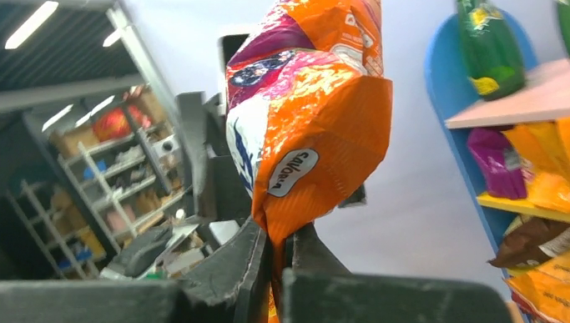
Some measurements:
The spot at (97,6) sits 77.9 centimeters from the camera.
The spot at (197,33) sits 78.2 centimeters from the camera.
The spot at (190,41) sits 79.5 centimeters from the camera.
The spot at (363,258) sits 82.4 centimeters from the camera.
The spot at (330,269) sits 8.2 centimeters from the camera.
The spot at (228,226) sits 60.0 centimeters from the camera.
